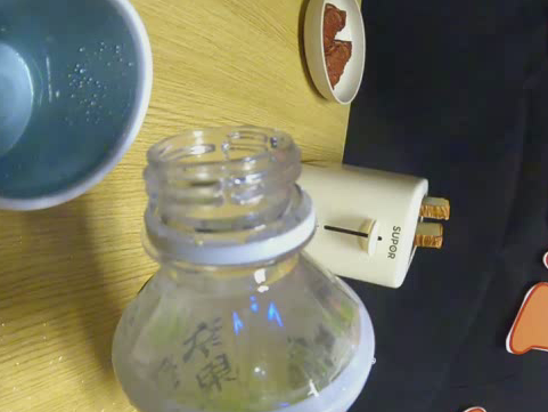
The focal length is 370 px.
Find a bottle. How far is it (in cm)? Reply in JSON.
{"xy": [242, 339], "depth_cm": 7.5}
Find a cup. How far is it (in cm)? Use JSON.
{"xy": [8, 114], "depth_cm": 13.8}
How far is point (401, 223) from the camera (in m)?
0.378
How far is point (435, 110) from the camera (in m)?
0.550
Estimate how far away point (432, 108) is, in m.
0.552
